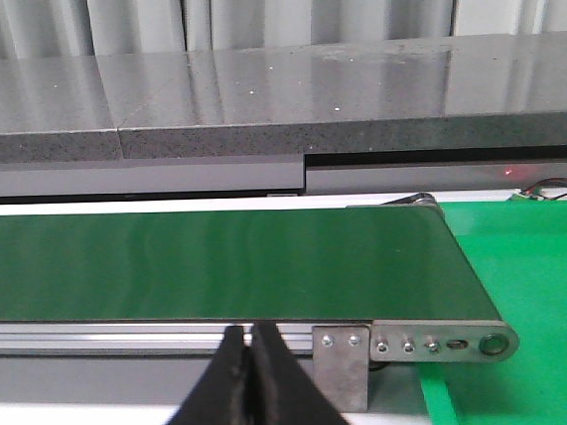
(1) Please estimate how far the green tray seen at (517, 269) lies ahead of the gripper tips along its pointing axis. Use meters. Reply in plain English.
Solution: 0.300 metres along the approach axis.
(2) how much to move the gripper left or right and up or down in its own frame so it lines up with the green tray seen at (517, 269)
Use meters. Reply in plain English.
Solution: Go 0.235 metres to the right and 0.118 metres down.
